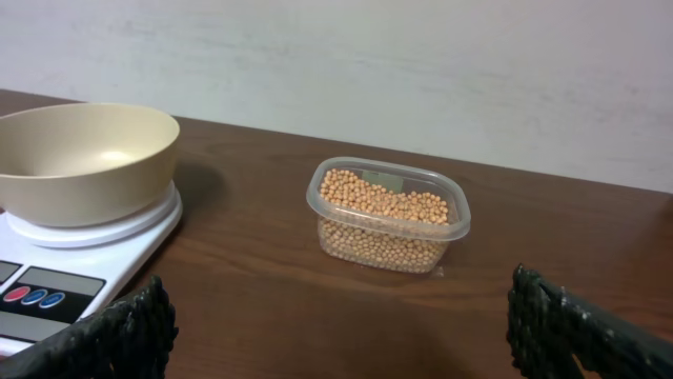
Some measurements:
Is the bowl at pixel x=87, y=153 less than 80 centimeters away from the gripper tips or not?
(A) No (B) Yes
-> B
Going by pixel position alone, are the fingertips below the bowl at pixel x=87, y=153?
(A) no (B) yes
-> B
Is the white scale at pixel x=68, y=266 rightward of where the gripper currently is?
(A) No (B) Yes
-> A
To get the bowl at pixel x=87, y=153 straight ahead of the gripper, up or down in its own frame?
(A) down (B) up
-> A
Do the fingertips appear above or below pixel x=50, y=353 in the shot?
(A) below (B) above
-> B
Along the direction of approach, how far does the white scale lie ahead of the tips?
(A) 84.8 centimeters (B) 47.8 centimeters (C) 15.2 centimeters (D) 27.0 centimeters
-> C
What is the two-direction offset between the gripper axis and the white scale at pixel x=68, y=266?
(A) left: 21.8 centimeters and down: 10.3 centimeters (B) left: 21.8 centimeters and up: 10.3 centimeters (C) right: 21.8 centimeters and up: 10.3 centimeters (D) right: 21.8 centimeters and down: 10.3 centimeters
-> A
